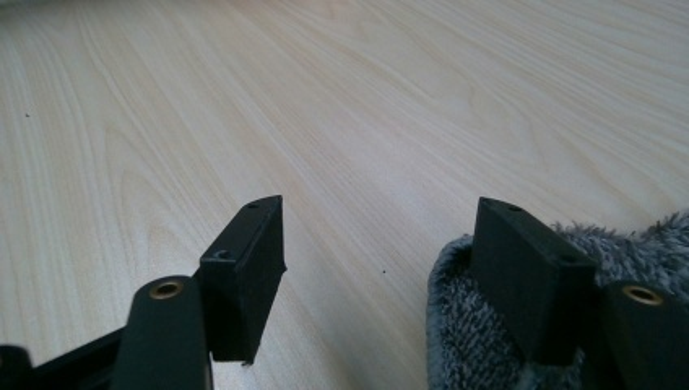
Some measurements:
Which one is more distant from the lens: the surface at (538, 101) or the surface at (472, 291)? -> the surface at (538, 101)
Which one is more distant from the lens: the surface at (301, 319) or the surface at (298, 156)? -> the surface at (298, 156)
Which one is more distant from the lens: the surface at (603, 249) or the surface at (670, 36)? -> the surface at (670, 36)
i need the depth for the surface at (524, 73) -> 21.0 centimeters
How far are the surface at (670, 36) and the surface at (472, 291) from each other? -> 23.9 centimeters
What's the 3D distance the surface at (298, 156) to the surface at (538, 101)? -> 13.6 centimeters
